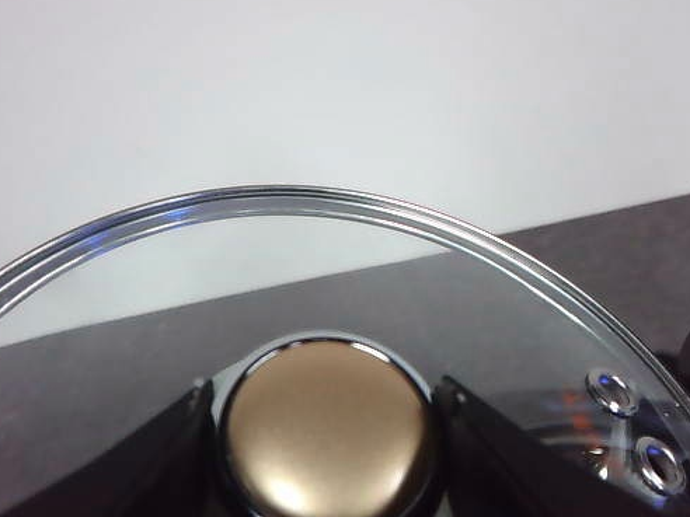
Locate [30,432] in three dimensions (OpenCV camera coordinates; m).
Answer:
(-0.352, 0.195, 0.701)

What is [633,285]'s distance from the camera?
0.806 m

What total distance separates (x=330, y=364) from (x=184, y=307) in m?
0.785

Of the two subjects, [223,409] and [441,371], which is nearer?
[223,409]

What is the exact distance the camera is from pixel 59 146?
76.1cm

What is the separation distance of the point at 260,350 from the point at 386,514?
38 mm

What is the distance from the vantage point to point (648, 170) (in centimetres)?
93.6

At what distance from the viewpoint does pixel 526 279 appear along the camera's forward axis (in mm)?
208

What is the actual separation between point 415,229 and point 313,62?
61.9 centimetres

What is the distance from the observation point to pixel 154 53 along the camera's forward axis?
75.0cm

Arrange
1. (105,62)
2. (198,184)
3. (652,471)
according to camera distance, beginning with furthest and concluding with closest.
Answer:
(198,184), (105,62), (652,471)

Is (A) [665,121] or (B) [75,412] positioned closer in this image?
(B) [75,412]

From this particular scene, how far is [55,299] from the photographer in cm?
84.1

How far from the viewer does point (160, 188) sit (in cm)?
79.8

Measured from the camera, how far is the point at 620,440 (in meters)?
0.181

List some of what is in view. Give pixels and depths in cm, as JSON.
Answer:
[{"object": "lid", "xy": [149, 272], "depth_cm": 84.6}]

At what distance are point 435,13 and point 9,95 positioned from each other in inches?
20.48

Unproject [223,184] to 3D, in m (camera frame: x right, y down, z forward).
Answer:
(-0.155, -0.095, 0.811)
